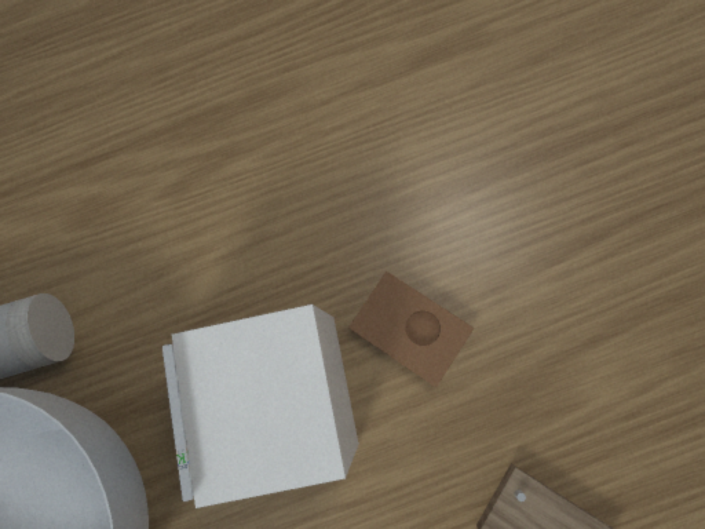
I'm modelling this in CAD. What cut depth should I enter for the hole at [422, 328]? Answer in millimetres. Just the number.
6

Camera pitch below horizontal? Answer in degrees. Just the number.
79

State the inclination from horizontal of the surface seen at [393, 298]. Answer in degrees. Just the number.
0

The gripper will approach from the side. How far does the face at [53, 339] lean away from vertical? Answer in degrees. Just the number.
0

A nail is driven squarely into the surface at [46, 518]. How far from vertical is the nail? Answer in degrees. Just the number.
0

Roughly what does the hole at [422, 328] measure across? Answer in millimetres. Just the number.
24

